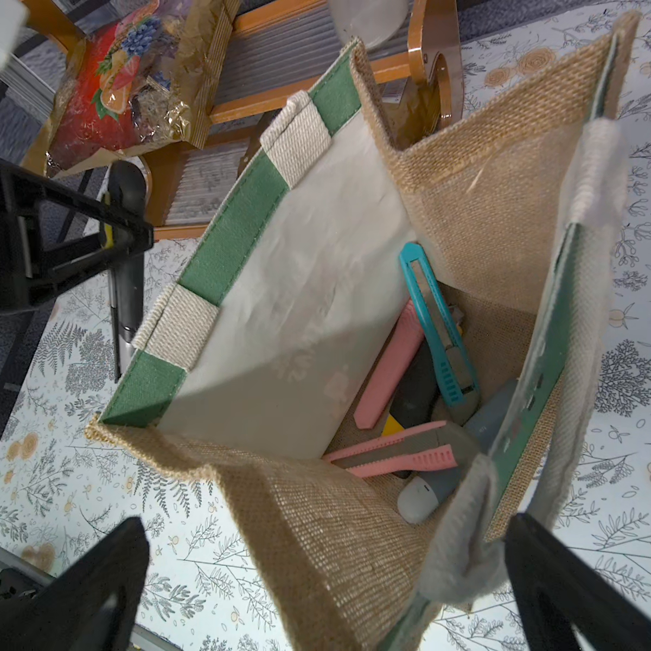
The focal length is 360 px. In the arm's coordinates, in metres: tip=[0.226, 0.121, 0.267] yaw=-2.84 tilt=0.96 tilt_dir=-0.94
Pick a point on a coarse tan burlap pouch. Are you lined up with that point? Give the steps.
Coarse tan burlap pouch: pixel (333, 546)
Where the gripper would land if lowered vertically: (452, 516)
Gap right in the image ~ -0.025 m
Gap up in the image ~ -0.008 m
Image right, in the arm's axes = (cos(yaw), sin(yaw)) = (cos(-2.84), sin(-2.84)) = (-0.955, -0.297)
Image up, in the arm's axes = (-sin(yaw), cos(yaw)) = (0.297, -0.955)
Move = gap right * image right + gap up * image up = -0.025 * (-0.955, -0.297) + (-0.008) * (0.297, -0.955) = (0.021, 0.015) m
Goal = tip + move = (0.226, 0.121) + (0.021, 0.015) = (0.247, 0.136) m
Distance to move = sqrt(0.021**2 + 0.015**2) = 0.026 m
Lined up (within 0.02 m)? 0.026 >= 0.02, so no
